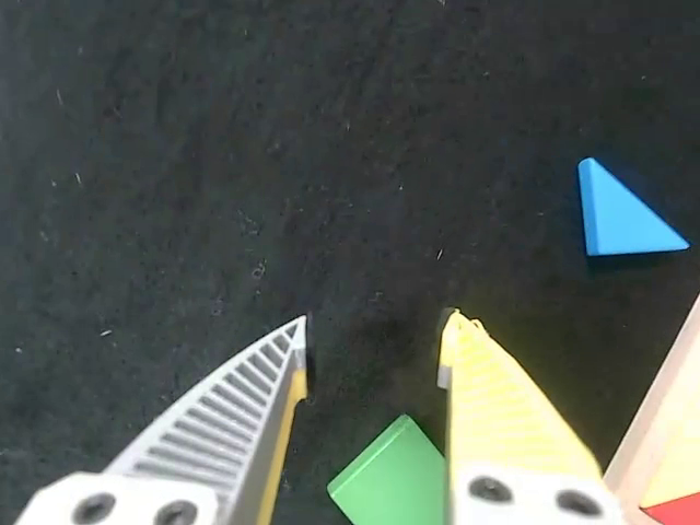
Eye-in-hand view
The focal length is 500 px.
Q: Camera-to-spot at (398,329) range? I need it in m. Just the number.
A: 0.174
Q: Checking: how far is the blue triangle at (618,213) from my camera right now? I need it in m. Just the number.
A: 0.173
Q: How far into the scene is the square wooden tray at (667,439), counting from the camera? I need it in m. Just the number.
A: 0.175
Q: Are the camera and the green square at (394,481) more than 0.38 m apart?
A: no
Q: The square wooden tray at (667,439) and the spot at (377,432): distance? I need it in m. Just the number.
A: 0.103
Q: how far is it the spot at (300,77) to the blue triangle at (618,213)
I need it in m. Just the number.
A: 0.121
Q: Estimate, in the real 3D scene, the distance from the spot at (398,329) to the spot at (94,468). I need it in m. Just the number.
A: 0.111
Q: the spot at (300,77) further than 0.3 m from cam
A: no
